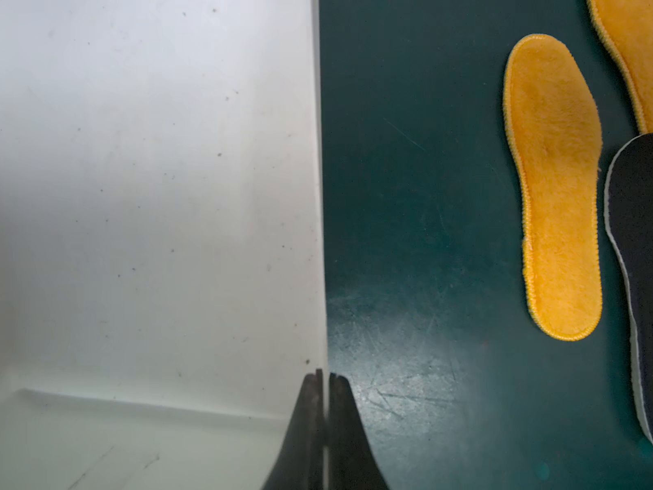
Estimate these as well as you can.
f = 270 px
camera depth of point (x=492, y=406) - 20.7 cm.
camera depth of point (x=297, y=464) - 6.1 cm.
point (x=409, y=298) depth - 21.1 cm.
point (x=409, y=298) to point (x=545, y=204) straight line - 13.1 cm.
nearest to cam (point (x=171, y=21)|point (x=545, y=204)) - Point (x=171, y=21).
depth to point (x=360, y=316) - 20.9 cm.
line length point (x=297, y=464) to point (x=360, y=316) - 15.2 cm.
